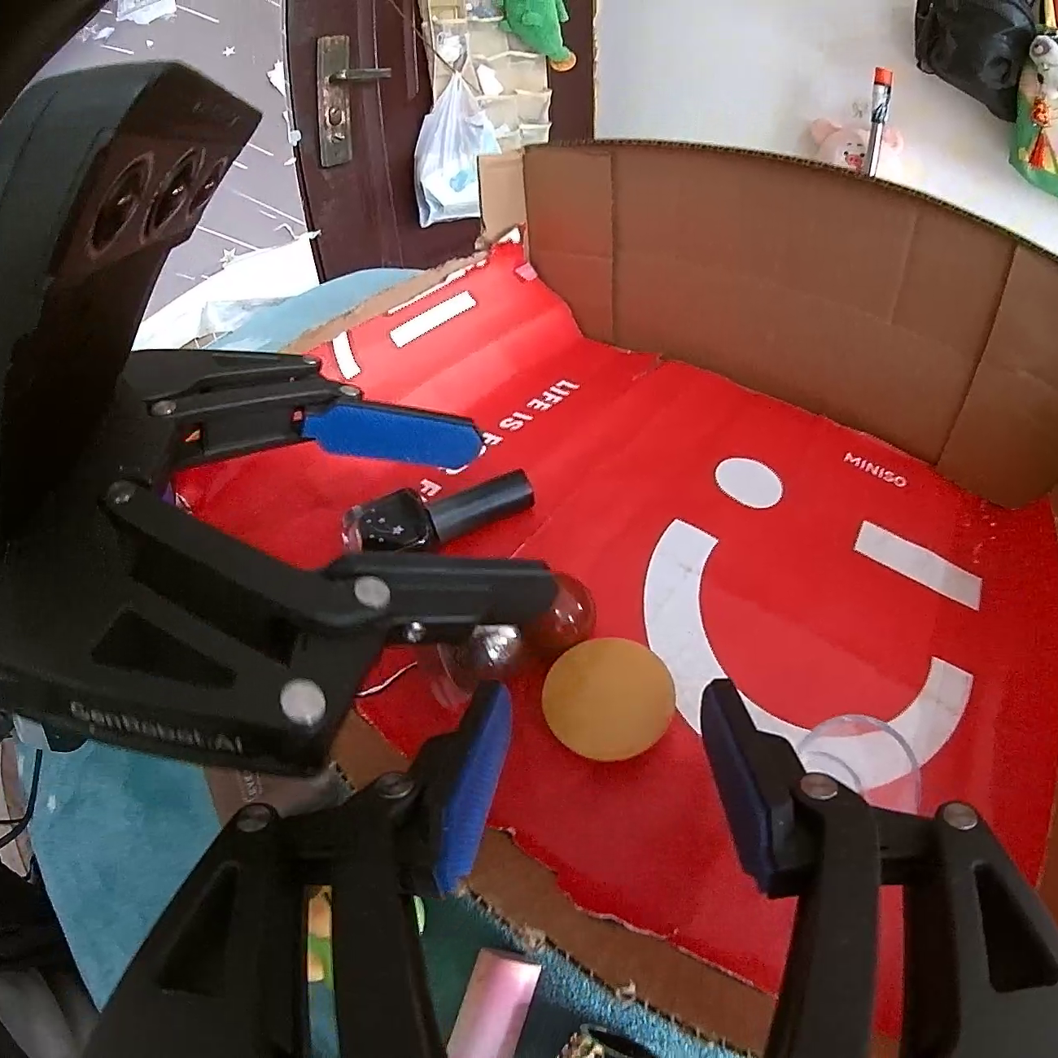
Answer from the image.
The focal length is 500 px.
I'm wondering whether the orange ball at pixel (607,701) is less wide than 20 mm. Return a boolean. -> false
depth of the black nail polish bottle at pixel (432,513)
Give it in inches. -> Close to 7.0 in.
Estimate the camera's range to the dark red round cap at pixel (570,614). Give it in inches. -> Looks like 5.7 in.
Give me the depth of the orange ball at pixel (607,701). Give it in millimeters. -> Around 132 mm.
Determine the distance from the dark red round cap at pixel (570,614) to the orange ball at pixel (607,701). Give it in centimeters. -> My estimate is 2.8 cm.
